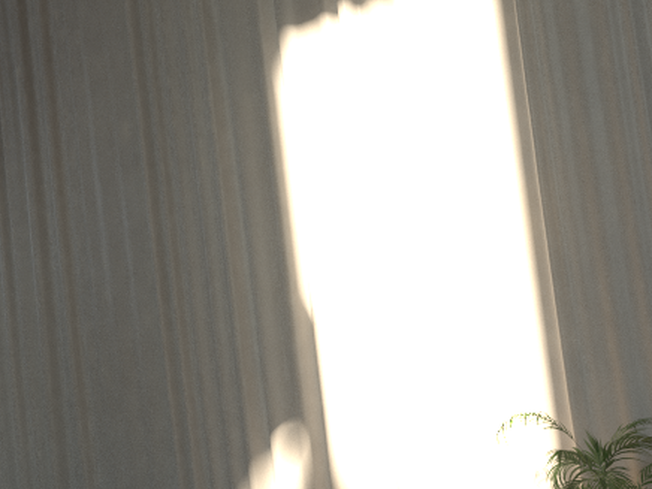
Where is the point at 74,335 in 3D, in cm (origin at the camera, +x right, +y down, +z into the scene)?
(-216, 78, 1116)

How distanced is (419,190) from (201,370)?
242cm

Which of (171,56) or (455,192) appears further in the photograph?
(171,56)

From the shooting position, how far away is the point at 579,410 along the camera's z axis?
26.7ft

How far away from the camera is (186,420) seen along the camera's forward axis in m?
10.3

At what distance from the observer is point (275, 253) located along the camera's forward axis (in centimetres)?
981

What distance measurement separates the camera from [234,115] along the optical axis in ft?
33.0

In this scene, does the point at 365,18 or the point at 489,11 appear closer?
the point at 489,11

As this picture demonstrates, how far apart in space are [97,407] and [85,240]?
4.71ft

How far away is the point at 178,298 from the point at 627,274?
12.4 ft

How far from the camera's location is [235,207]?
10.1 meters

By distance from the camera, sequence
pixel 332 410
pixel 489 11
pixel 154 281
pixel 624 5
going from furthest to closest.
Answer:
pixel 154 281
pixel 332 410
pixel 489 11
pixel 624 5

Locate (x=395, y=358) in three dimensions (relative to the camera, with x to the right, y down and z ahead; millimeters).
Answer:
(477, 787, 9062)

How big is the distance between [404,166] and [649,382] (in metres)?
2.28

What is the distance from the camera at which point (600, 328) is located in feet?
26.8

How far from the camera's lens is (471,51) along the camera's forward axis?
29.1ft

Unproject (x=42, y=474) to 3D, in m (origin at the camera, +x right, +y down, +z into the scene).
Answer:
(-2.51, 2.04, 11.39)

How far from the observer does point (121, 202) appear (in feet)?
35.7

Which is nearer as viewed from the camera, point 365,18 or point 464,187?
point 464,187

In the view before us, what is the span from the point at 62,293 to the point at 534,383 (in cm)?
472

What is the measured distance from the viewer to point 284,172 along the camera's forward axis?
32.1ft

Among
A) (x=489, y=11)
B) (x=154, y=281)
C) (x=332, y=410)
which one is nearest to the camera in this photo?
(x=489, y=11)

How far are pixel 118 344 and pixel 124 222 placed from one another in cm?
102
